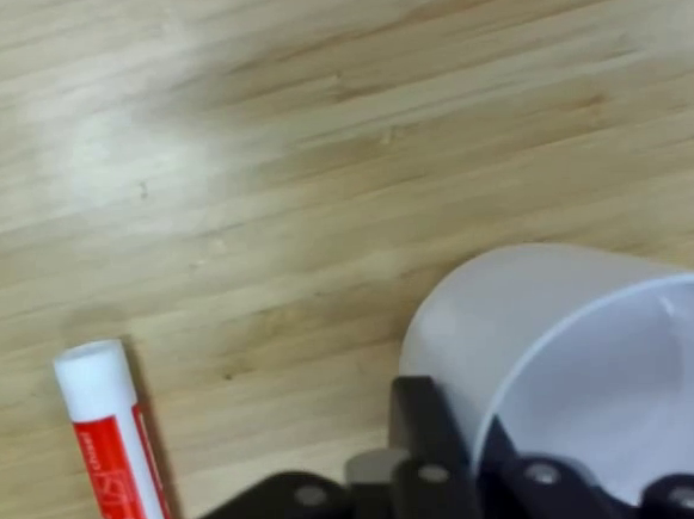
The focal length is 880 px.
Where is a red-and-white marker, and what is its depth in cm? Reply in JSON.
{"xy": [96, 382], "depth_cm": 22.9}
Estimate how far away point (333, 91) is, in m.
0.22
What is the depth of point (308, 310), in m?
0.24
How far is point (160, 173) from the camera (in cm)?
23.0
